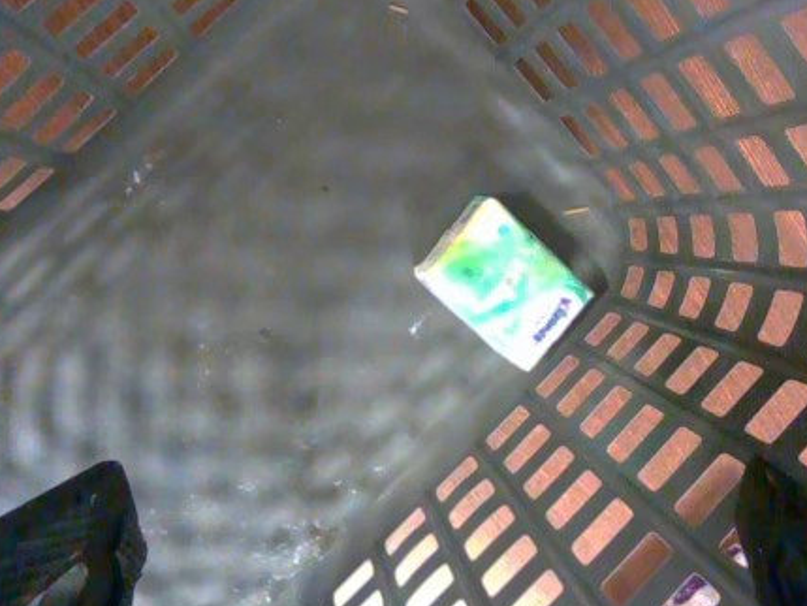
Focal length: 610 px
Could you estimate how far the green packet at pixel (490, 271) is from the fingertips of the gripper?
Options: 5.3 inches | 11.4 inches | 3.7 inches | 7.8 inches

7.8 inches

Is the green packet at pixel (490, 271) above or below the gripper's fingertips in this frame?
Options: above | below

above

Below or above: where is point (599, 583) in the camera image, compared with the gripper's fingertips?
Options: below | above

below

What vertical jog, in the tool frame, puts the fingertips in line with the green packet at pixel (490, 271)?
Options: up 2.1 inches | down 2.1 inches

down 2.1 inches

